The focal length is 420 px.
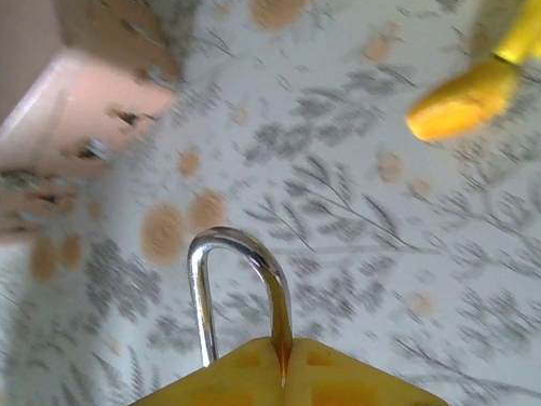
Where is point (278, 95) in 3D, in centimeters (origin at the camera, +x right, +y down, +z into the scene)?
(0.5, -6.3, 24.8)

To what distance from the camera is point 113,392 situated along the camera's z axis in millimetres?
304

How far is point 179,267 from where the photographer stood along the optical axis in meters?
0.279

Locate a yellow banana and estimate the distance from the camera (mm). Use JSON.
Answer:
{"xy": [533, 30], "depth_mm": 145}

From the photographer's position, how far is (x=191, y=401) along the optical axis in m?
0.068

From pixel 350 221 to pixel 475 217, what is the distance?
0.060m

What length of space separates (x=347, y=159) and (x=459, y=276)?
80mm

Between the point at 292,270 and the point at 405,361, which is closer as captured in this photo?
the point at 405,361

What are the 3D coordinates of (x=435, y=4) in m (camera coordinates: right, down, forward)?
(0.081, -0.097, 0.203)

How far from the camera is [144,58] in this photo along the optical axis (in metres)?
0.260

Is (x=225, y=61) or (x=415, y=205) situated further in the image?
(x=225, y=61)

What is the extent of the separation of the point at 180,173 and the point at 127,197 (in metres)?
0.055

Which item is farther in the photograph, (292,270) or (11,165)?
(11,165)

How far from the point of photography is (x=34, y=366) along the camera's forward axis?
0.361 metres

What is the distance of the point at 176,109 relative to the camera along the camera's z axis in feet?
0.960

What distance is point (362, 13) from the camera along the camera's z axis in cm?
22.4

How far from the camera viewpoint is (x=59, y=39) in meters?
0.222

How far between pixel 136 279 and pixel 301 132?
16.0cm
